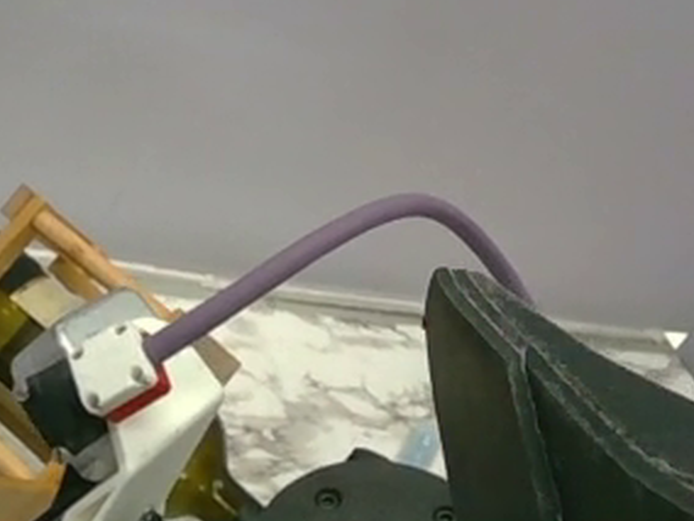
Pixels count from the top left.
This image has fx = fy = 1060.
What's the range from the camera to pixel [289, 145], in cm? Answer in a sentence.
Looking through the camera, pixel [289, 145] is about 89.1 cm away.
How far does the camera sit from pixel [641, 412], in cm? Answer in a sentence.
From the lens, pixel [641, 412] is about 9.8 cm away.
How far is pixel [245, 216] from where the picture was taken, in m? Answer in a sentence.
In this image, the depth of pixel [245, 216] is roughly 0.932 m.
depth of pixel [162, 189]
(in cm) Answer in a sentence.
Pixel [162, 189] is at a depth of 88.3 cm.
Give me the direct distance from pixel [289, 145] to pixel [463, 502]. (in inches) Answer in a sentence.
Measured point to point, pixel [289, 145] and pixel [463, 502] are 30.3 in apart.
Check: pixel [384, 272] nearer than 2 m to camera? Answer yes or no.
yes
